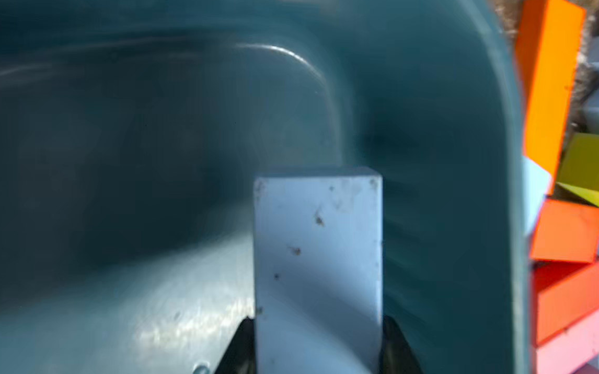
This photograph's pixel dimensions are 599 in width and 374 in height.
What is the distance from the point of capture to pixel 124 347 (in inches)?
4.90

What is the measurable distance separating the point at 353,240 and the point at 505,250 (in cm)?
4.7

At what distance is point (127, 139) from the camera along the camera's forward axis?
4.30 inches

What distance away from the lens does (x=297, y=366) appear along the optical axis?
0.272 ft

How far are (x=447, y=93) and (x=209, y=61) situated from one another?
0.244ft

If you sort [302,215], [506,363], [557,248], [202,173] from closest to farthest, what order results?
1. [302,215]
2. [506,363]
3. [202,173]
4. [557,248]

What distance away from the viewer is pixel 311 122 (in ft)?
0.429

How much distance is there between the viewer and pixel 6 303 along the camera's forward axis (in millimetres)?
108

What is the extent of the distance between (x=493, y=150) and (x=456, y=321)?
0.169ft

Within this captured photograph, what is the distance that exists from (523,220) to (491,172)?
14mm

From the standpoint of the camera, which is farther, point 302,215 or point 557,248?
point 557,248

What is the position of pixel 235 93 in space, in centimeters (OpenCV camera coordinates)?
(-2.2, -3.1, 11.8)

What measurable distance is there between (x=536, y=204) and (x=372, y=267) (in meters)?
0.122

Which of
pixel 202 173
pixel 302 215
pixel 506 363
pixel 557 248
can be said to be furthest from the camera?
pixel 557 248

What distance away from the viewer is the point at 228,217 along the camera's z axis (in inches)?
5.02

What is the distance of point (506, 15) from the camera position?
0.529 ft

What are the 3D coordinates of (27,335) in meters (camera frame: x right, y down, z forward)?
(-0.079, 0.040, 0.113)

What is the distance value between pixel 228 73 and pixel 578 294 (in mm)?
224

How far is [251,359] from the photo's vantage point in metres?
0.086

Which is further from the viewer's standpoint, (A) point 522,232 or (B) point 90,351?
(B) point 90,351

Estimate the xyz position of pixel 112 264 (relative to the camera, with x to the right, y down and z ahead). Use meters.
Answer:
(-0.058, 0.022, 0.117)

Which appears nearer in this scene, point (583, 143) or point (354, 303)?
point (354, 303)

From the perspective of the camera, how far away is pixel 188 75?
11.1cm
